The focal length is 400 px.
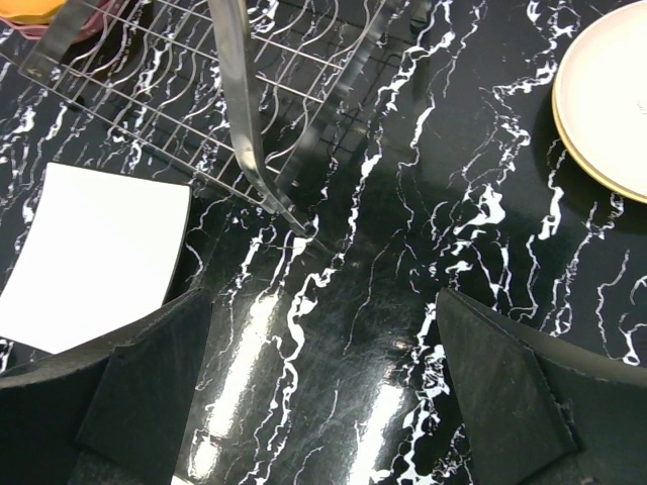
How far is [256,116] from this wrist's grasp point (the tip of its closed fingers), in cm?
14.3

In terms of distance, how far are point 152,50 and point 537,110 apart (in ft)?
1.555

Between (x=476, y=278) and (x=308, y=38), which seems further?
(x=308, y=38)

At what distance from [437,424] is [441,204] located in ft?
0.656

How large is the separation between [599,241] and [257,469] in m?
0.371

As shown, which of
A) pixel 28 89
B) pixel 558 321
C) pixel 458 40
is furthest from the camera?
pixel 28 89

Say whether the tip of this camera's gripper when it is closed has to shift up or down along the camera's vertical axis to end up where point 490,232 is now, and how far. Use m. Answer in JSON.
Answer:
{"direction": "up", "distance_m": 0.032}

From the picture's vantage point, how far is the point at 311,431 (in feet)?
1.190

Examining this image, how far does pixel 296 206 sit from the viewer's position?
16.44 inches

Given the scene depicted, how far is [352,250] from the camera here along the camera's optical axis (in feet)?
1.290

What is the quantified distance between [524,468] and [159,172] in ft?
1.558

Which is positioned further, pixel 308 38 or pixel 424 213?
pixel 308 38

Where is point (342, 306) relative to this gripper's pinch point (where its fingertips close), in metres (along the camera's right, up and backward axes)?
(0.016, -0.038, -0.233)

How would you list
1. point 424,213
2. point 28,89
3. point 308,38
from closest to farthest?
point 424,213 < point 308,38 < point 28,89

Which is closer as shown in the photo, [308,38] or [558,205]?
[558,205]

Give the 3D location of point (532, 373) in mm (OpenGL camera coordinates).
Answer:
(42, -26, -80)

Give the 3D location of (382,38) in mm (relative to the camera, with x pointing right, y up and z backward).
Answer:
(62, 234, -441)

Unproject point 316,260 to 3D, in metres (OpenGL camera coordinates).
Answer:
(-0.011, -0.013, -0.399)

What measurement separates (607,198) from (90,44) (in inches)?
25.88

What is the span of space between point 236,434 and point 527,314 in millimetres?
291

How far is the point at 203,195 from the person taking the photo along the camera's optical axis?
447mm

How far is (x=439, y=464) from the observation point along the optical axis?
0.333 metres

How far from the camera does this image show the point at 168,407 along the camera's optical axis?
0.109m

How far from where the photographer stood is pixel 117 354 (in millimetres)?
85

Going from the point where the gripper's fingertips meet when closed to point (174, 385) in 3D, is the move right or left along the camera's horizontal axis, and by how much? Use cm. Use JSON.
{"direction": "left", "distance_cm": 4.2}

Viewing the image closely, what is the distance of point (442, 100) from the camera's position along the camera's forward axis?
16.06 inches

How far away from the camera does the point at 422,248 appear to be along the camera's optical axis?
1.240ft
